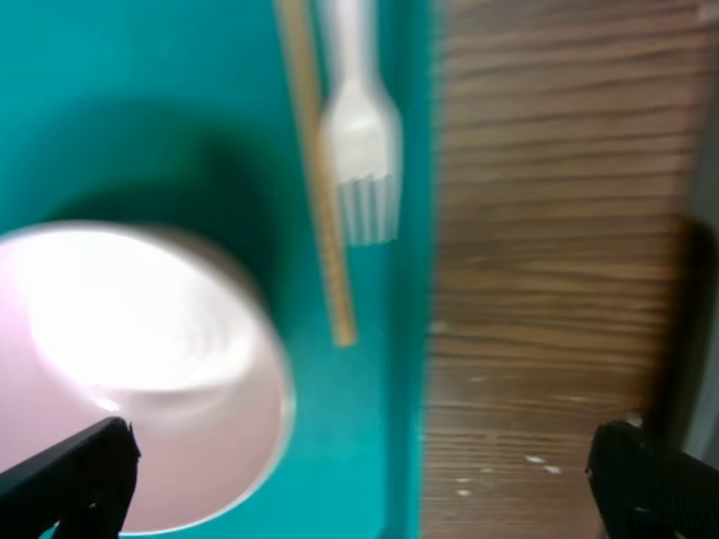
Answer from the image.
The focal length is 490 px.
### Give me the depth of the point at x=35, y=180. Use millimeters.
Approximately 179 mm

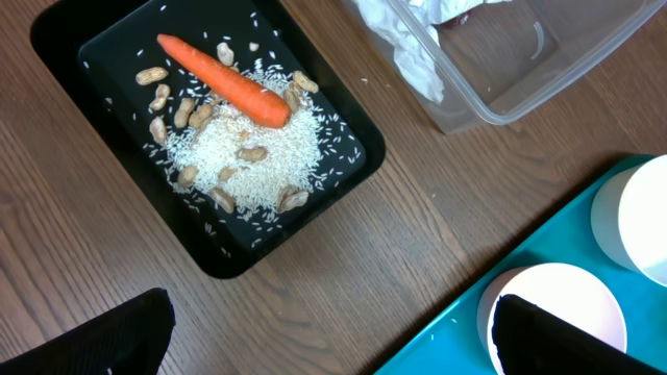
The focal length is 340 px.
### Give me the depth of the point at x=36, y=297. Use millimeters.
Approximately 299 mm

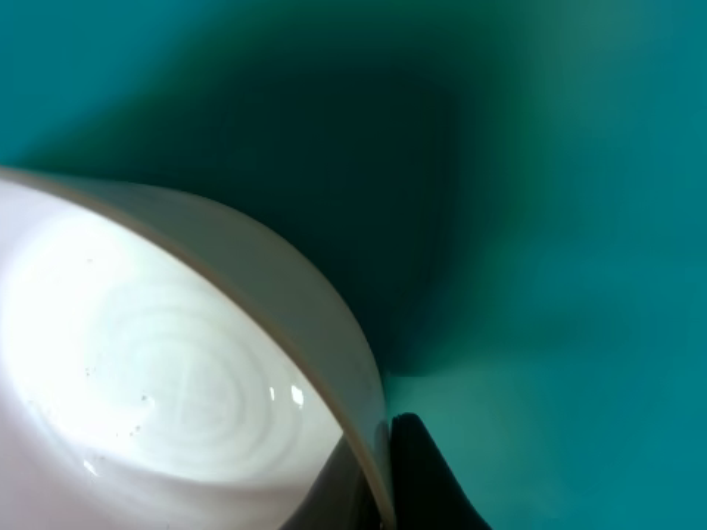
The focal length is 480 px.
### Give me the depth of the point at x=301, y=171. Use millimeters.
Approximately 98 mm

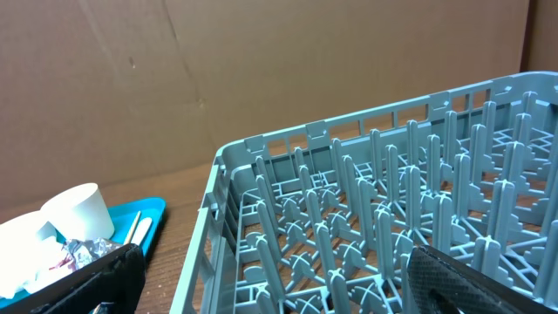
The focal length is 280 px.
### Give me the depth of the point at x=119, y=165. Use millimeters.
Approximately 648 mm

